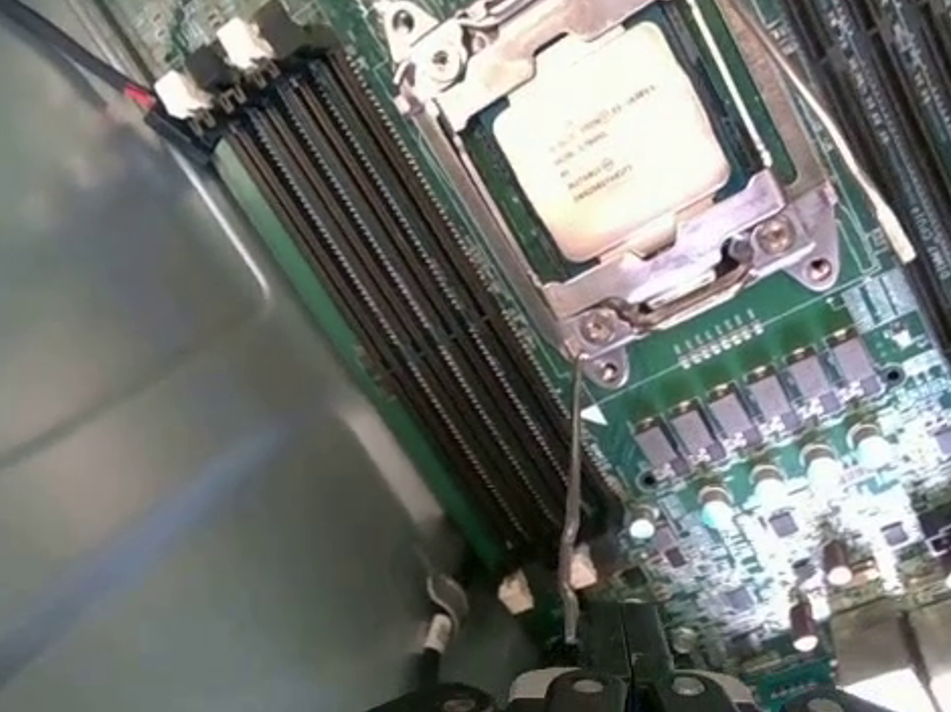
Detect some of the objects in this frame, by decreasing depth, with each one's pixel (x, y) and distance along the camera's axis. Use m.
- cylindrical capacitor: [802, 621]; 0.215 m
- cylindrical capacitor: [642, 518]; 0.211 m
- cylindrical capacitor: [717, 504]; 0.204 m
- cylindrical capacitor: [836, 569]; 0.201 m
- cylindrical capacitor: [824, 470]; 0.195 m
- black expansion slot: [312, 134]; 0.193 m
- cylindrical capacitor: [873, 450]; 0.192 m

